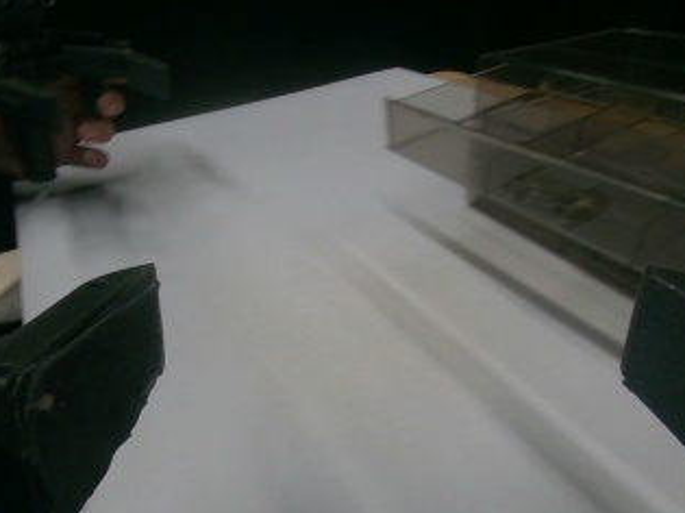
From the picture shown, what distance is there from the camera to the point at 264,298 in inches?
10.86

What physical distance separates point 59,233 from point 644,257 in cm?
37.3

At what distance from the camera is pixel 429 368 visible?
0.224 metres

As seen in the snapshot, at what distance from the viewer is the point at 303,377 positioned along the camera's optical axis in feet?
0.740

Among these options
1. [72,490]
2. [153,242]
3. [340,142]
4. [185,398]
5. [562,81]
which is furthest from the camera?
[340,142]

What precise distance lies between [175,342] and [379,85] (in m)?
0.466

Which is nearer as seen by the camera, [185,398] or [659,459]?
[659,459]

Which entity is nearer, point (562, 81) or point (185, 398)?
point (185, 398)

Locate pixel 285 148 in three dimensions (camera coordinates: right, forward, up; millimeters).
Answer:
(-55, 458, 104)

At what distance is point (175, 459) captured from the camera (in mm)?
195

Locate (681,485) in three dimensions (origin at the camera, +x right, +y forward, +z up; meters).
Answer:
(0.123, 0.171, -0.084)

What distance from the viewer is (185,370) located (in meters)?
0.235

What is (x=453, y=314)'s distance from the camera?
0.253m

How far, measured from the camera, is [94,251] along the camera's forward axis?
0.331 meters

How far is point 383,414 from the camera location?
0.206 meters

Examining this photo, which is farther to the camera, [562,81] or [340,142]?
[340,142]

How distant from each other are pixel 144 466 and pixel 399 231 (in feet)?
0.672

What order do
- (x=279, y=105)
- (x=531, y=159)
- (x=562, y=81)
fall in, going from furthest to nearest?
(x=279, y=105) > (x=562, y=81) > (x=531, y=159)

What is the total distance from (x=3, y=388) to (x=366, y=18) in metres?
0.676

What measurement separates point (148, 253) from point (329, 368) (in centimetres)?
16.8

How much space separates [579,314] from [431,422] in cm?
10.6

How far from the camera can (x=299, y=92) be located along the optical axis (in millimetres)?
641

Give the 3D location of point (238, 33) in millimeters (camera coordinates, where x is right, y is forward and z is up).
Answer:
(-126, 568, 269)
